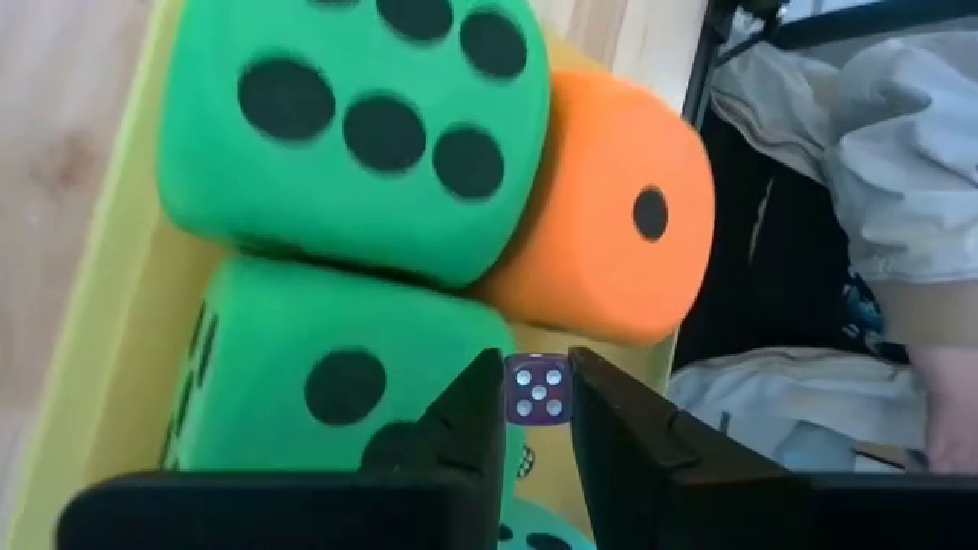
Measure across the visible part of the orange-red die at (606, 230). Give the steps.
Real span ≈ 8.0 cm
Edge pixels: (569, 331), (657, 96)
Span in pixels = sqrt((657 - 569)^2 + (331 - 96)^2) = 251 px
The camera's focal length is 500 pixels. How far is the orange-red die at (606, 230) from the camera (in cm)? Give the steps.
Distance from the camera = focal length * real span / span in pixels = 500 * 8.0 / 251 = 15.9 cm
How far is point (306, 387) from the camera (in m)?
0.100
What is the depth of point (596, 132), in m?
0.142
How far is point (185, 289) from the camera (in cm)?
15.6
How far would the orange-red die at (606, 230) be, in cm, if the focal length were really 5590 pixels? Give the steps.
Distance from the camera = focal length * real span / span in pixels = 5590 * 8.0 / 251 = 178.2 cm
